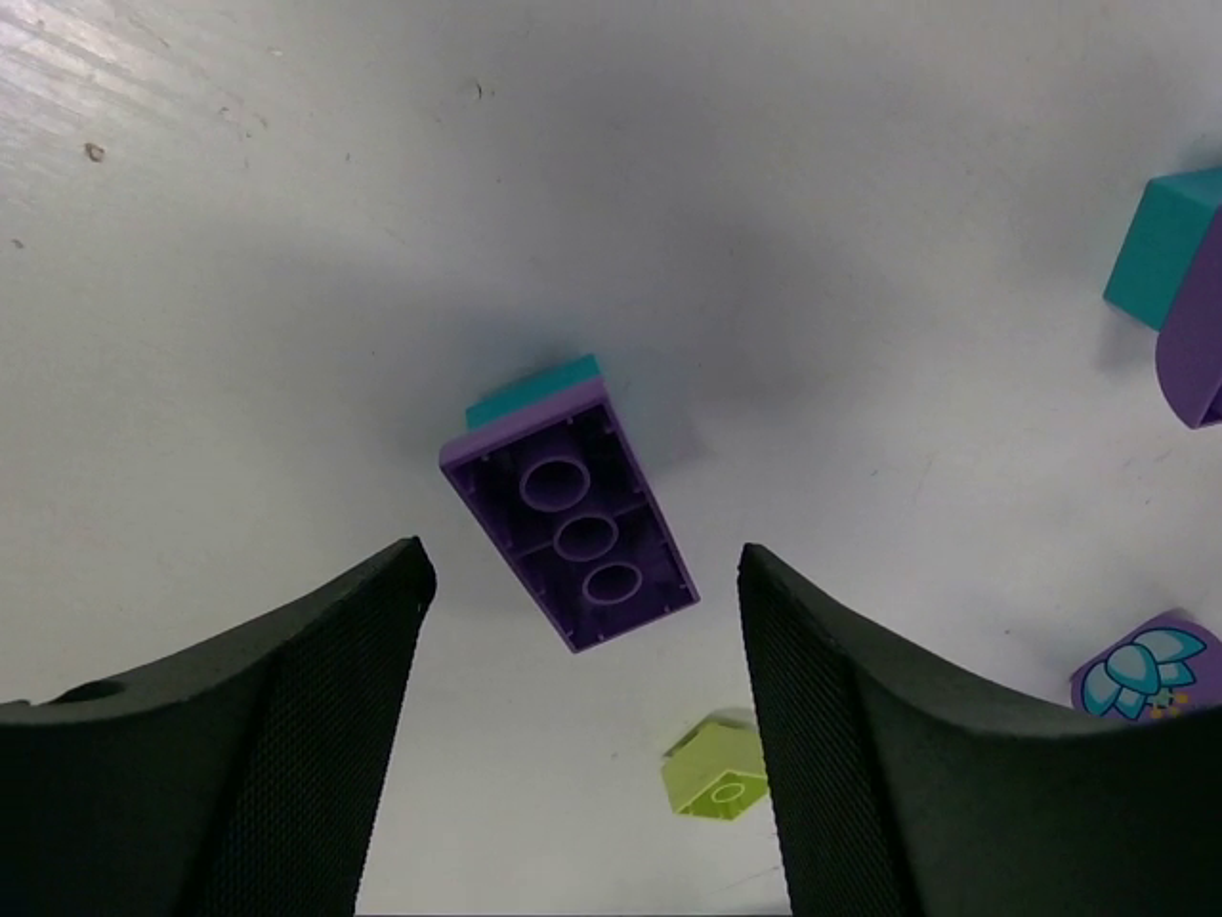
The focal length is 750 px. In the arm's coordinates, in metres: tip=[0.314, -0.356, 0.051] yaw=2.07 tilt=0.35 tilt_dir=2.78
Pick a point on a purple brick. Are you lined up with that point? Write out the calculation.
Purple brick: pixel (573, 512)
Spot straight below the gripper: (574, 538)
Gap right in the image ≈ 0.000 m
Gap up in the image ≈ 0.007 m
Image right, in the arm's axes = (cos(yaw), sin(yaw)) = (cos(2.07), sin(2.07)) = (-0.479, 0.878)
Image up, in the arm's axes = (-sin(yaw), cos(yaw)) = (-0.878, -0.479)
Move = gap right * image right + gap up * image up = 0.000 * (-0.479, 0.878) + 0.007 * (-0.878, -0.479) = (-0.006, -0.003) m
New position = tip + move = (0.314, -0.356) + (-0.006, -0.003) = (0.308, -0.359) m
Length of the move = sqrt((-0.006)^2 + (-0.003)^2) = 0.007 m
Lined up (within 0.02 m)? 0.007 < 0.02, so yes
